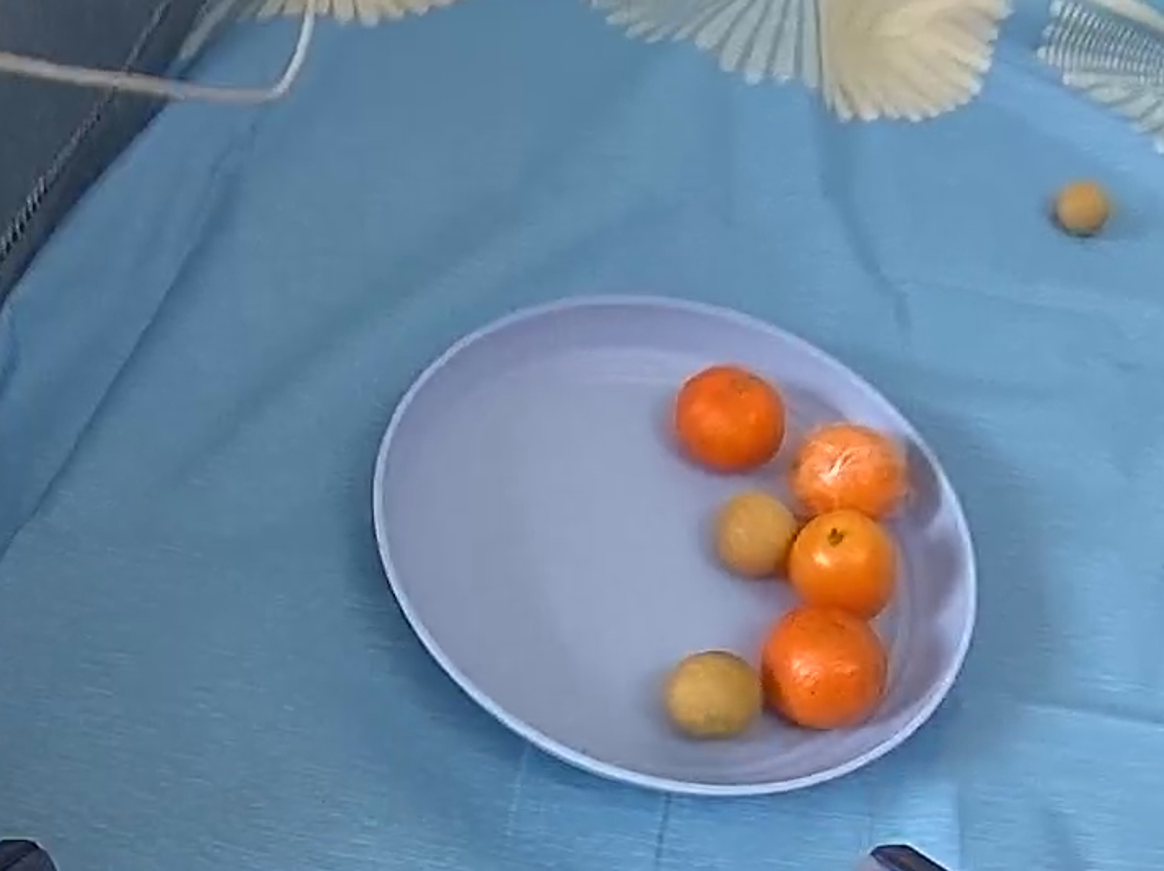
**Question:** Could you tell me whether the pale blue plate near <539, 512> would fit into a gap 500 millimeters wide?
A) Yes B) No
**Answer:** A

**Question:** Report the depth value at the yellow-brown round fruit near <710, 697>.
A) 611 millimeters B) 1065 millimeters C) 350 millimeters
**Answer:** C

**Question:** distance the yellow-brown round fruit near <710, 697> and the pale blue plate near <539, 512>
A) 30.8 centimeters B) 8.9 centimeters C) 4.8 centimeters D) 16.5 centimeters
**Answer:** B

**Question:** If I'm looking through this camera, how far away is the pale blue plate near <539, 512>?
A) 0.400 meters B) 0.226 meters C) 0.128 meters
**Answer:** A

